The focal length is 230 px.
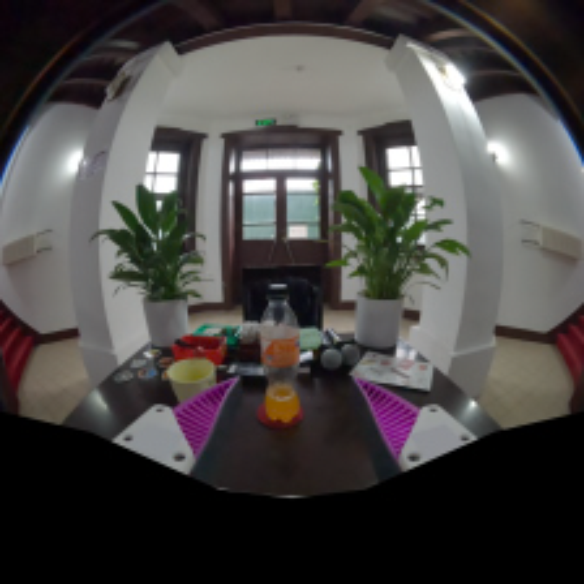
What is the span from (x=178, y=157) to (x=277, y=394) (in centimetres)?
402.3

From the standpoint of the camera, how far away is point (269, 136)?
303.9cm

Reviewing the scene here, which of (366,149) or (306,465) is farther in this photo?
(366,149)

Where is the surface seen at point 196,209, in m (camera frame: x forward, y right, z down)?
(3.223, -1.531, -1.281)

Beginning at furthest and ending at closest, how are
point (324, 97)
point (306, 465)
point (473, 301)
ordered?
point (324, 97), point (473, 301), point (306, 465)

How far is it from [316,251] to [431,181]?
105.36 inches

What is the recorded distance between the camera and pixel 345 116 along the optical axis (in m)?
2.869

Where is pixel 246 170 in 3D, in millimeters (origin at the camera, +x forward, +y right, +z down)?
(3458, -806, -2051)

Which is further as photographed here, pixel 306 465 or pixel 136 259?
pixel 136 259

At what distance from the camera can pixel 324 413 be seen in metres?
0.391

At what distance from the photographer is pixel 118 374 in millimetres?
449

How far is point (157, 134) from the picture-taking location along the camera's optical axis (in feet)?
7.627

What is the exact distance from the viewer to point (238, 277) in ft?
12.368

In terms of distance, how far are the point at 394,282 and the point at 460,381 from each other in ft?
3.330

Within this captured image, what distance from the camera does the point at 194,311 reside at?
3488mm

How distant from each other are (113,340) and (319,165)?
12.465 feet

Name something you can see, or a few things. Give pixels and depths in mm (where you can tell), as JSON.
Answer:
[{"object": "wooden door", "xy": [280, 196], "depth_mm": 3574}, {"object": "dark table", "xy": [288, 444], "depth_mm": 310}, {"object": "clear plastic bottle", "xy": [280, 340]}, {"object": "yellow-green cup", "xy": [191, 379]}, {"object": "red bowl", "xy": [199, 345]}, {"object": "orange cup", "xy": [282, 402], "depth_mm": 355}]

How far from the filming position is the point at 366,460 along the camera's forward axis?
0.854 feet
